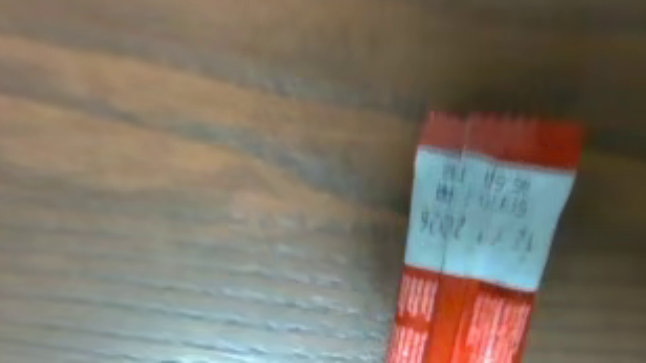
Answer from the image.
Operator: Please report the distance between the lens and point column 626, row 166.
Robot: Approx. 14.4 cm.
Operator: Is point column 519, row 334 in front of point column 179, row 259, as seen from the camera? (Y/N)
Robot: Y.
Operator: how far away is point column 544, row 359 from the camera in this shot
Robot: Approx. 14.5 cm.
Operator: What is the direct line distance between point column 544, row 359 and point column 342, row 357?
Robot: Approx. 4.5 cm.
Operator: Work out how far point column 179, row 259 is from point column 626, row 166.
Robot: Approx. 10.1 cm.
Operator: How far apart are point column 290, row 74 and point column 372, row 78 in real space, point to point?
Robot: Approx. 1.8 cm.
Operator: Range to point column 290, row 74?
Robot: Approx. 15.5 cm.
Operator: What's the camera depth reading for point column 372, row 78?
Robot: Approx. 15.2 cm.
